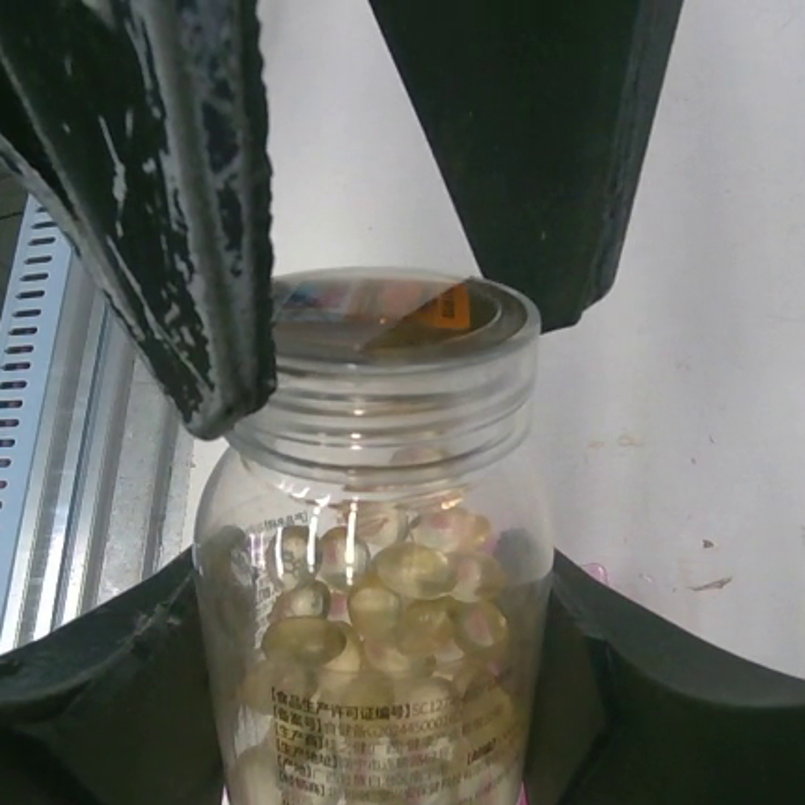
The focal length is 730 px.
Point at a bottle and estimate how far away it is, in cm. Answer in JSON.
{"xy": [373, 550], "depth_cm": 8.3}
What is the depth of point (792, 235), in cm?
32.3
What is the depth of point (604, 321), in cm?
32.9
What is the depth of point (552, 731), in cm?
10.4
